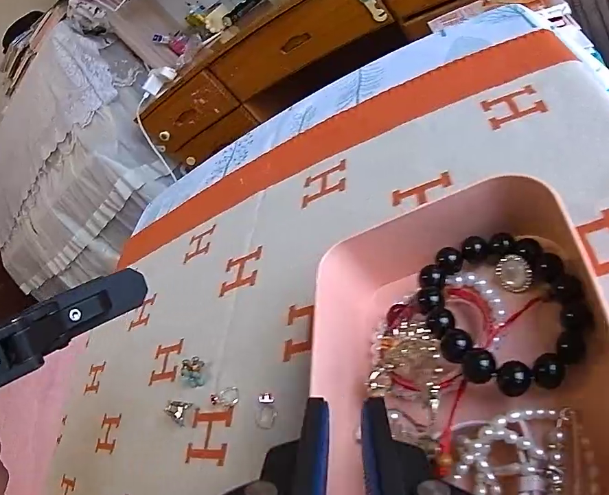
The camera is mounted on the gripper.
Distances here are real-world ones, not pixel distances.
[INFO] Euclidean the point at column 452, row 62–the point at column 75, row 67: 1370 mm.
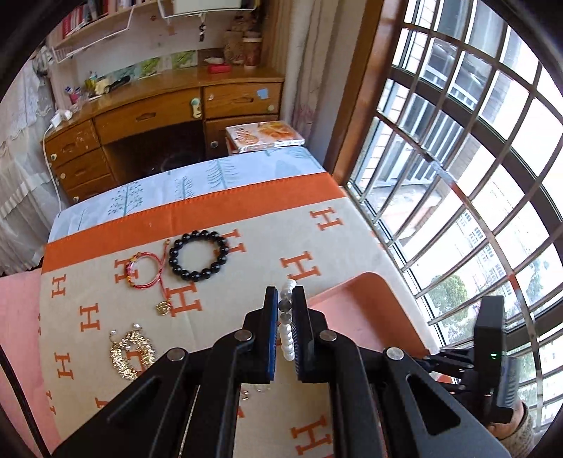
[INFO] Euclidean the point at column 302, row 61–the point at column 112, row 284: 963 mm.
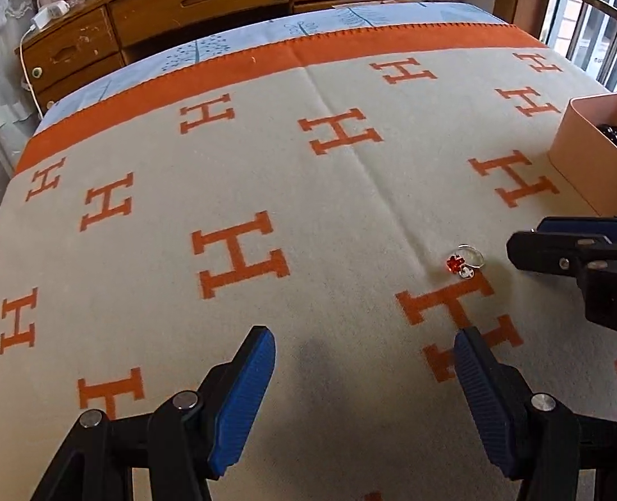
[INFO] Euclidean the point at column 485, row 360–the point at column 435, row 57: 307 mm.
